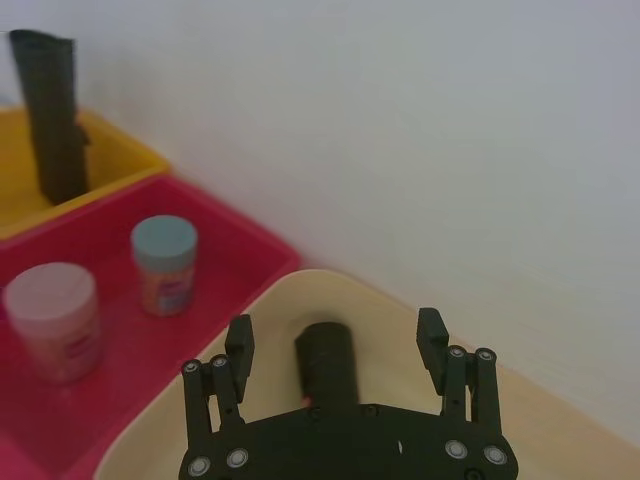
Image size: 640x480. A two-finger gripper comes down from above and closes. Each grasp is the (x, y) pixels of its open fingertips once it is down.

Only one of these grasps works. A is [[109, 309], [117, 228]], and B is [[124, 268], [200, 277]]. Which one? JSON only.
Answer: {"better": "B", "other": "slips"}

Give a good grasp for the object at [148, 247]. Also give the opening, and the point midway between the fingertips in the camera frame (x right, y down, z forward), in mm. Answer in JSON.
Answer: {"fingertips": [[119, 263], [208, 259]], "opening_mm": 71, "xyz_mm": [-132, 18, 333]}

